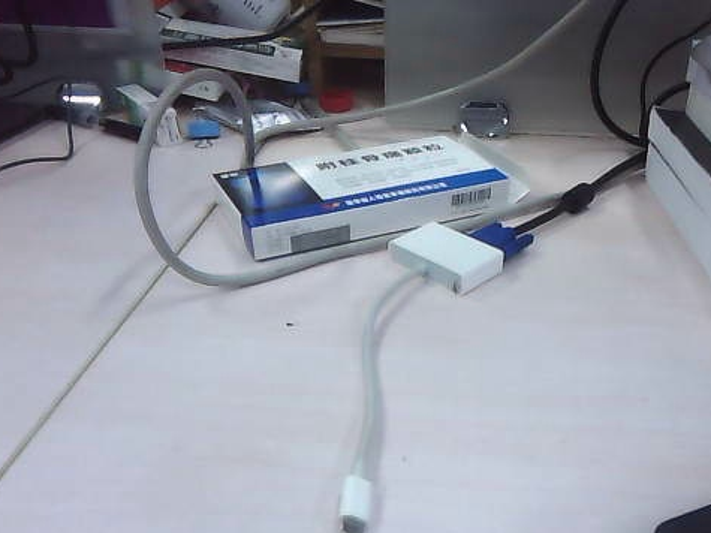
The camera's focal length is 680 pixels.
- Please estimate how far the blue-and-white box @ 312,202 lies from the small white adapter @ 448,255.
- 97 millimeters
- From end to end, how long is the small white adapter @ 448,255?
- 62 millimeters
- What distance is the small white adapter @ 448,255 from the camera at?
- 398 millimeters
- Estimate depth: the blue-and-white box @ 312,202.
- 429 millimeters
